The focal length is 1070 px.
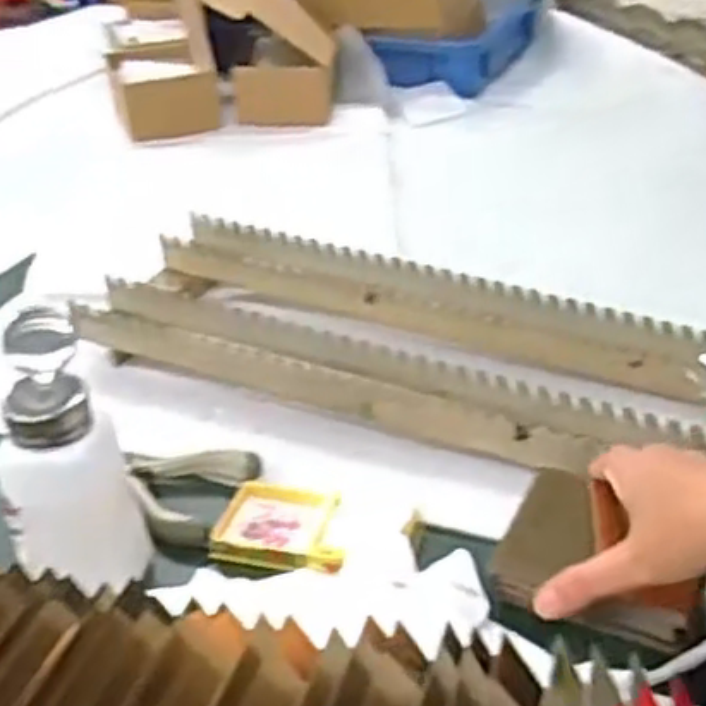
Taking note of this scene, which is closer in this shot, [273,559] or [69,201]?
[273,559]

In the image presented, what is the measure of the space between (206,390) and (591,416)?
10.49 inches

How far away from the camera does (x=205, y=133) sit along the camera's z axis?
3.679 ft

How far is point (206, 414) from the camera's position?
2.367 ft

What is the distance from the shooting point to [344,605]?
546 mm

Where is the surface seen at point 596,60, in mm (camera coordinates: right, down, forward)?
(269, -319, 1194)

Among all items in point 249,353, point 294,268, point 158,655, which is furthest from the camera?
point 294,268

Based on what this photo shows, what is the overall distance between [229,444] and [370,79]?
62.3 cm

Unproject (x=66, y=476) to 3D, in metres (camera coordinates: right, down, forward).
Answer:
(-0.140, 0.061, 0.534)

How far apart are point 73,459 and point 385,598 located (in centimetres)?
17.0

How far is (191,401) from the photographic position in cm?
73.9

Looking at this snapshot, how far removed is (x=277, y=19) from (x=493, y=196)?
0.984 ft

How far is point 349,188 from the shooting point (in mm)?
991

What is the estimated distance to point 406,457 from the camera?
648mm

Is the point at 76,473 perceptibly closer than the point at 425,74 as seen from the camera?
Yes

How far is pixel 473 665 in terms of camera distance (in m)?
0.395

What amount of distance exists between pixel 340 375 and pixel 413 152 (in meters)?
0.451

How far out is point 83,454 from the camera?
539mm

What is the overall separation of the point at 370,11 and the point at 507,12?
17.1 cm

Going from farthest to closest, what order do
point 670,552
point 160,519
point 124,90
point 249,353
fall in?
1. point 124,90
2. point 249,353
3. point 160,519
4. point 670,552

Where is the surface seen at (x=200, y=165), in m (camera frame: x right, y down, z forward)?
(-0.144, -0.177, 1.059)

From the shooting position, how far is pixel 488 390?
0.661 m

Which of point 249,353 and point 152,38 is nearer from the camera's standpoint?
point 249,353
